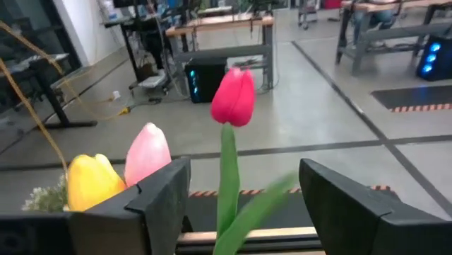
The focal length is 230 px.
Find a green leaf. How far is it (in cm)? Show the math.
Location: (229, 178)
Edges: (220, 180), (239, 181)
Size in the image = sqrt((239 - 220)^2 + (181 - 180)^2) = 19 px
True size: about 1.3 cm
Distance from the camera = focal length * true size / size in the image = 230 * 1.3 / 19 = 15.7 cm
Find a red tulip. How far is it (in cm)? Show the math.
Location: (233, 102)
Edges: (216, 93), (254, 100)
Size in the image = sqrt((254 - 216)^2 + (100 - 93)^2) = 39 px
True size: about 2.6 cm
Distance from the camera = focal length * true size / size in the image = 230 * 2.6 / 39 = 15.3 cm
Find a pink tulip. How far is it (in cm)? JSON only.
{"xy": [148, 158], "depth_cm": 15.1}
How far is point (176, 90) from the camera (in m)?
3.274
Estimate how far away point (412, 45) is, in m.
2.883
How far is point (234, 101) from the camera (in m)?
0.150
